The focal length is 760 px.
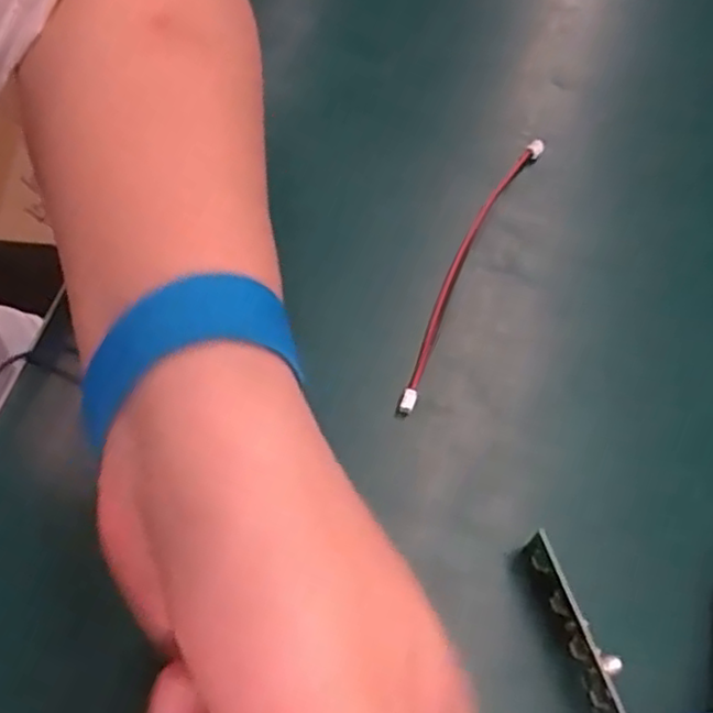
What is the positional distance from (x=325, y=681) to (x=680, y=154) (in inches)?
11.34

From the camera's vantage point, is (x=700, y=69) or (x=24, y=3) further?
(x=700, y=69)

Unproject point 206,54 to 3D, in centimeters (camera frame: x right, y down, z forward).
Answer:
(-4.6, -9.2, 22.1)

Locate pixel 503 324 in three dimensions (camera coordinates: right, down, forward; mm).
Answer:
(53, -12, 282)

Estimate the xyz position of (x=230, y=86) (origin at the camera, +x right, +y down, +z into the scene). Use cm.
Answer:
(-3.9, -8.3, 22.5)

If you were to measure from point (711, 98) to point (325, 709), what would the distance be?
305mm

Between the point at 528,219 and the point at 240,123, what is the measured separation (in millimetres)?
130

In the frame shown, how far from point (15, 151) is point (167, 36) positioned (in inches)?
22.72

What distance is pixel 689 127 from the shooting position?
0.336 meters

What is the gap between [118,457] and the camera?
0.160 metres

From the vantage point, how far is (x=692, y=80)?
33.7cm

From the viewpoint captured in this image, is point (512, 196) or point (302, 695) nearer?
point (302, 695)

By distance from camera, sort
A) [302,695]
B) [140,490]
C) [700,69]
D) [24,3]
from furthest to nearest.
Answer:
[700,69] → [24,3] → [140,490] → [302,695]

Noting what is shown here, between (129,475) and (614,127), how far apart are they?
0.266m

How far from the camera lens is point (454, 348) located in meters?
0.272

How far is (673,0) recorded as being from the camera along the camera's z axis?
36.6 centimetres

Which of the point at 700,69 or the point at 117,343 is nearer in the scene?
the point at 117,343

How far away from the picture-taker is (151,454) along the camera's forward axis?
0.485ft

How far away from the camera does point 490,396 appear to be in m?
0.269

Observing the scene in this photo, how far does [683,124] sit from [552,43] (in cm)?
6.6

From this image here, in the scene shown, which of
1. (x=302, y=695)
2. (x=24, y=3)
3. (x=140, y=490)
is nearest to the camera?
(x=302, y=695)

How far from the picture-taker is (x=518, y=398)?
0.272 meters

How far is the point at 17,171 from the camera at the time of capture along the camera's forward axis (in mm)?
716
